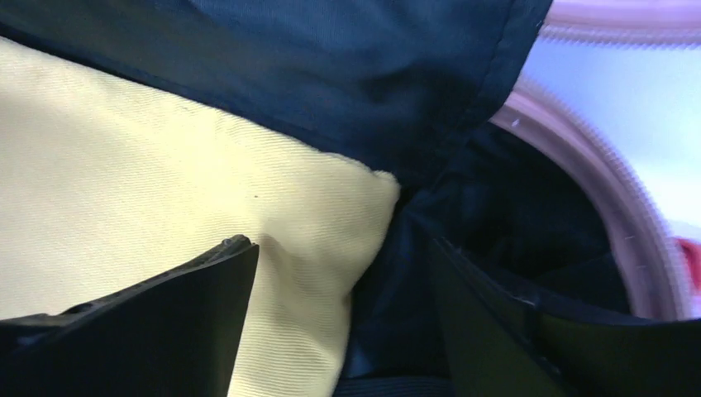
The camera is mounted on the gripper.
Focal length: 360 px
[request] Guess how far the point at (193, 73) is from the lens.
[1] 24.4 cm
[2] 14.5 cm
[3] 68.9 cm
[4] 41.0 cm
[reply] 2
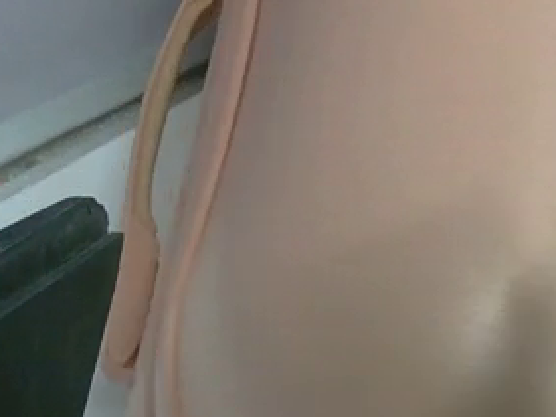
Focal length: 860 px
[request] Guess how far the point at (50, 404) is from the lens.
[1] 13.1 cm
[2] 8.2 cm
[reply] 1
